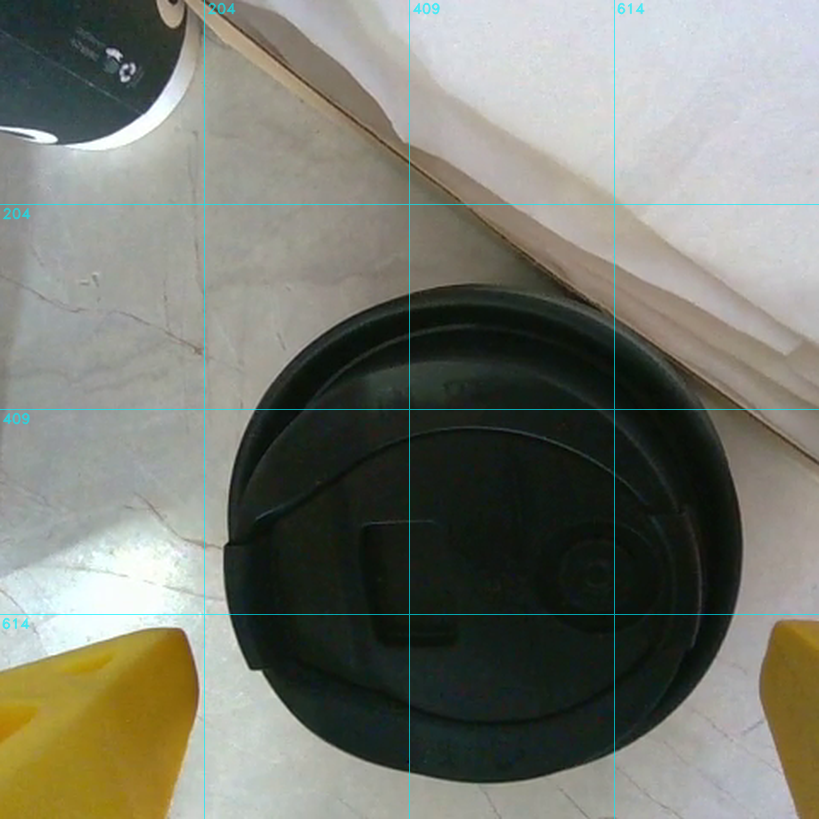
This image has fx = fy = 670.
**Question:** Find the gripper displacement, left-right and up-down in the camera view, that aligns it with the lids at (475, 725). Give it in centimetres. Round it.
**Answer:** 0 centimetres to the left and 2 centimetres down

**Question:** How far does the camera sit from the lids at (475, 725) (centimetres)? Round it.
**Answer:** 11 centimetres

